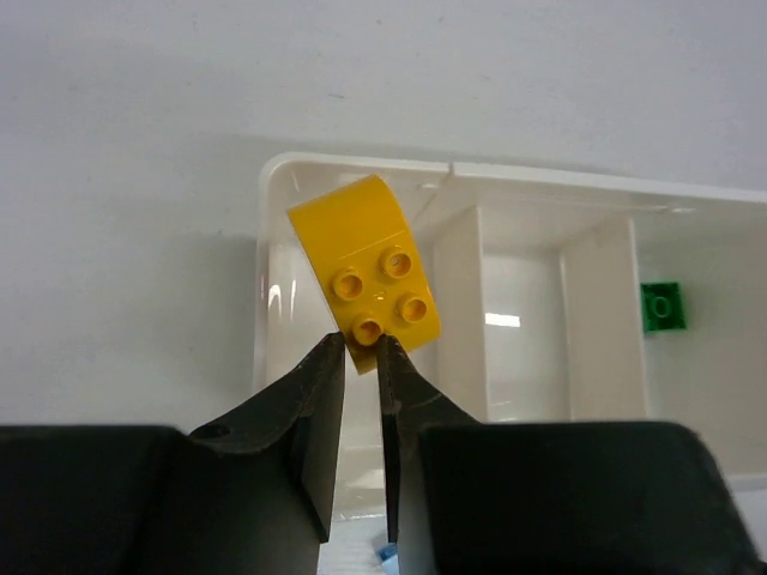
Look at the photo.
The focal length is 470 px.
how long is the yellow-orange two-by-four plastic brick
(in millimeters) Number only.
55
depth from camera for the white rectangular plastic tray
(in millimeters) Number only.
304
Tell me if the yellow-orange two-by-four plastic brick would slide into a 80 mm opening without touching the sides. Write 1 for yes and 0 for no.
1
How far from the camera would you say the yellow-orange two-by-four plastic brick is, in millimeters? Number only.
146
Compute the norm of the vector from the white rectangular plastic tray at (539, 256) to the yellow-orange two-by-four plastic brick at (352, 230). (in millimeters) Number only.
193
